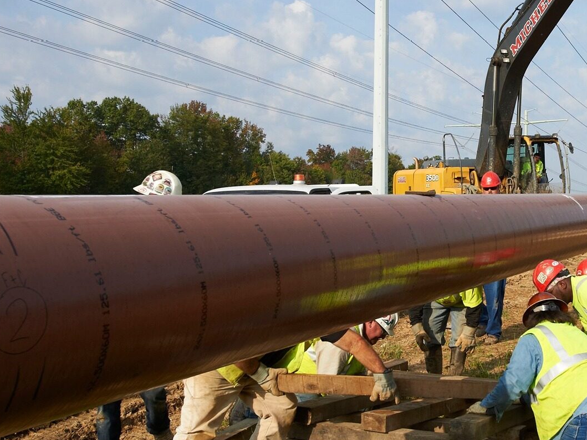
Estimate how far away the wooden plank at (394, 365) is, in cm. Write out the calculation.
Endpoints: (384, 363), (408, 363)
Physical size ≈ 19.0 cm
Apparent size = 408 − 384 = 24 px
Focal length ≈ 710 px
Depth = focal length × physical size / apparent size = 710 × 19.0 / 24 = 562.1 cm
